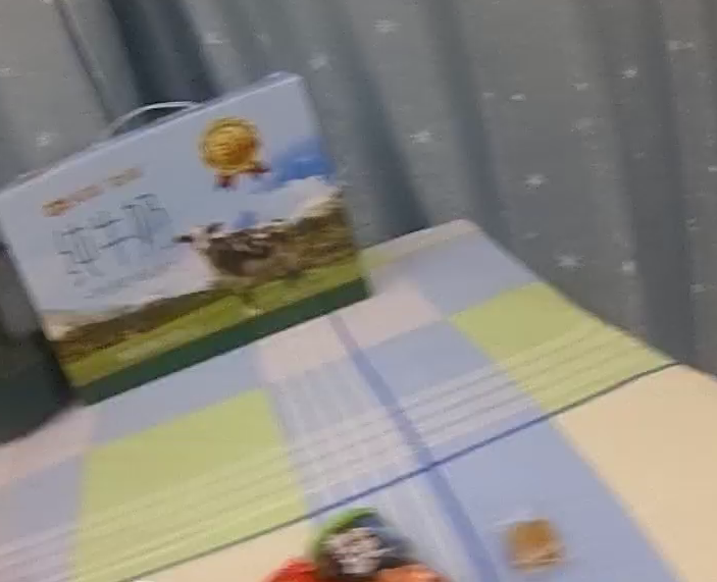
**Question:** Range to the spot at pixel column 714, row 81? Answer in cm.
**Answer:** approx. 95.4 centimeters

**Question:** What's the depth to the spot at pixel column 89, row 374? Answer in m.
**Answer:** approx. 0.639 meters

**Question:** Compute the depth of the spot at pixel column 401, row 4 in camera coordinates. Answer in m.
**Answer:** approx. 0.797 meters

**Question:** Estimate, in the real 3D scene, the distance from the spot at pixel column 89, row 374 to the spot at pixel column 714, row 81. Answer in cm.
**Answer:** approx. 87.4 centimeters

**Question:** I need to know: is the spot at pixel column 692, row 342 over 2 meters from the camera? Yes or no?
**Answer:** no

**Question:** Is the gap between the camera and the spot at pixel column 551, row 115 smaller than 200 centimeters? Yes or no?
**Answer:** yes

